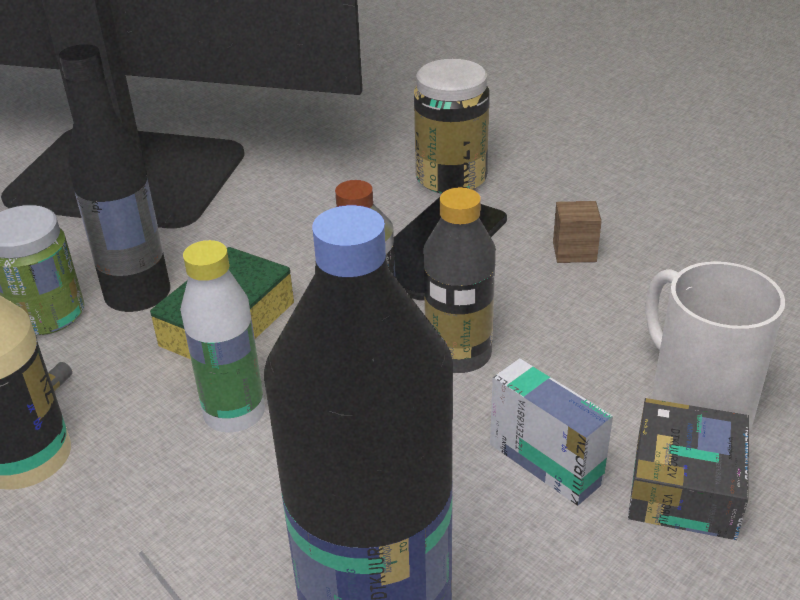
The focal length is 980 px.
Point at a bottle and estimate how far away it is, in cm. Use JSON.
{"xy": [221, 340], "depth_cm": 69.4}
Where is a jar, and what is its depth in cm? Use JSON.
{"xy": [451, 125], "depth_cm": 95.4}
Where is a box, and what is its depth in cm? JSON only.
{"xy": [550, 430], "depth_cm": 66.6}
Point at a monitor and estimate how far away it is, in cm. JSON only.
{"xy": [177, 51], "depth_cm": 94.1}
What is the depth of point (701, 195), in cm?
99.4
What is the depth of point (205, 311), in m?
0.681
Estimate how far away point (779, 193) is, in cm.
99.3
